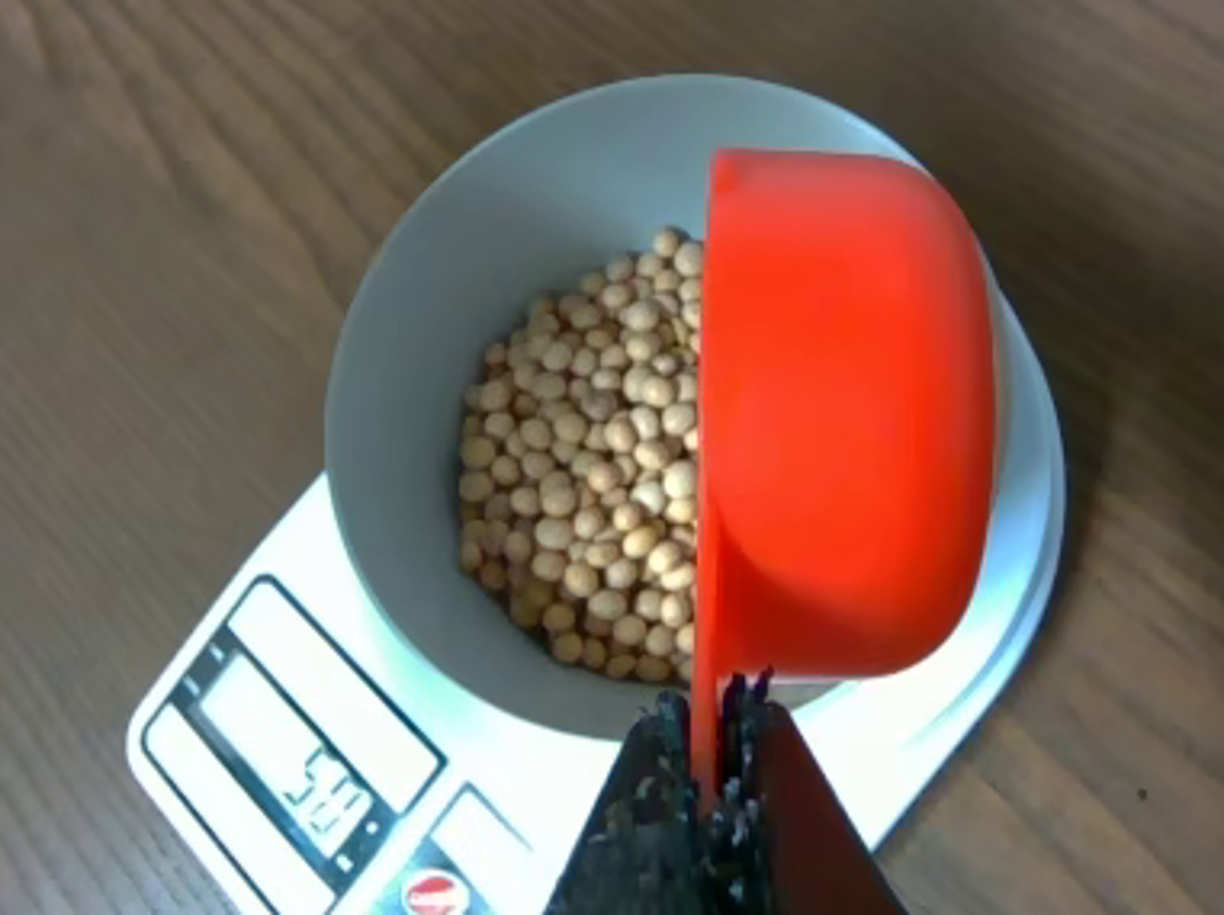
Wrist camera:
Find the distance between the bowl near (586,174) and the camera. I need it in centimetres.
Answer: 21 cm
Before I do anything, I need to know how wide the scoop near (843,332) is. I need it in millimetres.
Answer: 28 mm
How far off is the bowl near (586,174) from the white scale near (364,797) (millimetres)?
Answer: 147 mm
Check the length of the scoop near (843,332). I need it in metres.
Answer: 0.05 m
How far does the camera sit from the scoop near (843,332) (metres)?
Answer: 0.10 m
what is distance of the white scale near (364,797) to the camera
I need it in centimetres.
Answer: 24 cm
